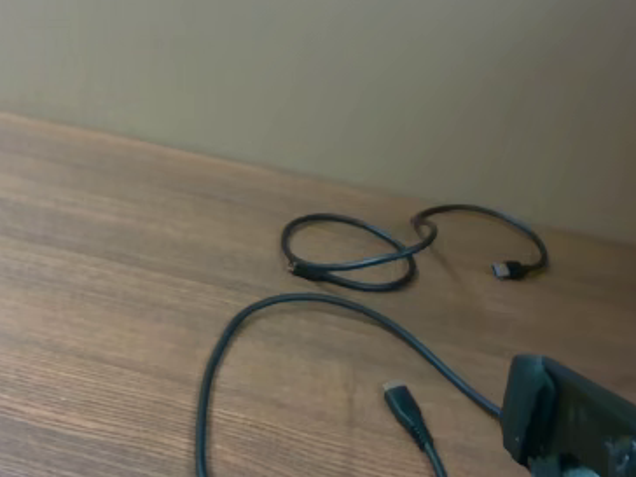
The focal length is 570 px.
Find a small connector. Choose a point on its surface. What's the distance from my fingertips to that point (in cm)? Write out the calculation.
Where the fingertips would meet: at (244, 383), depth ≈ 9.5 cm
Small connector: at (397, 395), depth ≈ 34.8 cm
Ahead = object depth - fingertip depth = 34.8 - 9.5 = 25.3 cm
Right of the fingertips ≈ 9.4 cm
Down from the fingertips ≈ 10.1 cm
Straight-line distance = sqrt(ahead^2 + right^2 + down^2) = sqrt(25.3^2 + 9.4^2 + 10.1^2) = 28.8 cm
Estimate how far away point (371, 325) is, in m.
0.417
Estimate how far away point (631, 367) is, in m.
0.427
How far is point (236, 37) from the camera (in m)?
0.588
